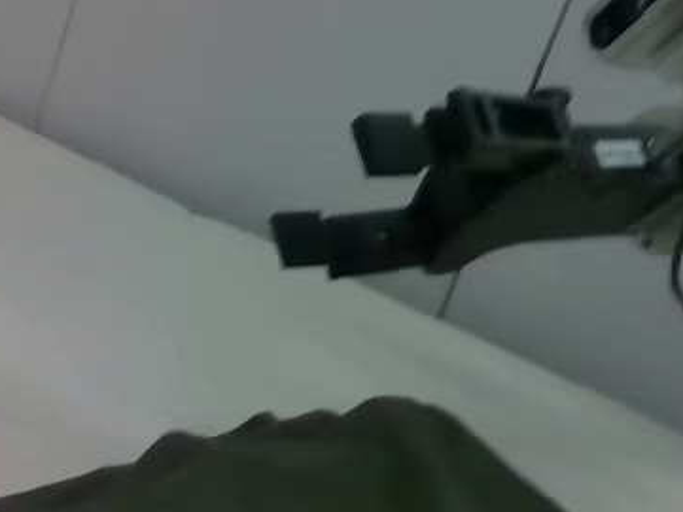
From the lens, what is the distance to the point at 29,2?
1.01 metres

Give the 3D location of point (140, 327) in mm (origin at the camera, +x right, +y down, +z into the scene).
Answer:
(-105, 38, 603)

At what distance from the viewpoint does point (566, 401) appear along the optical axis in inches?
30.12

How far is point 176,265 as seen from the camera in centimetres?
74.2

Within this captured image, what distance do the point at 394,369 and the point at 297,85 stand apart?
0.32 m

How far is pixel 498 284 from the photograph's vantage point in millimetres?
890

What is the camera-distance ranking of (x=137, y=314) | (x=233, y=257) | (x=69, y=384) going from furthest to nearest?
1. (x=233, y=257)
2. (x=137, y=314)
3. (x=69, y=384)

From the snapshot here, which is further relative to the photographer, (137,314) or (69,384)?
(137,314)

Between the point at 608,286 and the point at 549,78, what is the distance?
161 millimetres

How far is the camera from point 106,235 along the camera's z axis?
2.473 feet

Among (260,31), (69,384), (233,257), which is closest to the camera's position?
(69,384)

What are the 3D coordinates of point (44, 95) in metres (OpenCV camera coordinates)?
(-0.260, -0.141, 1.015)

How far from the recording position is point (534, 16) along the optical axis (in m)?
0.86

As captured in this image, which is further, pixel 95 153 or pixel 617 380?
pixel 95 153

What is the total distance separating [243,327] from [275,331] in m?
0.02

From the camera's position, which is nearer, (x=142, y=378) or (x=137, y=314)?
(x=142, y=378)

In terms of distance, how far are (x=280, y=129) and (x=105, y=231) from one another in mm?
225

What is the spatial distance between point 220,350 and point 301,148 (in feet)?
1.17

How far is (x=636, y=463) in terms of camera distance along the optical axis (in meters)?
0.69

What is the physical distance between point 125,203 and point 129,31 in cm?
19.1

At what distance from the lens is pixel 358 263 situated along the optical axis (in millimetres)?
359

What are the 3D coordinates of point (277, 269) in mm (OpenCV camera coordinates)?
(-47, 10, 832)

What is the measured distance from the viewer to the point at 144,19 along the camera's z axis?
0.97 metres
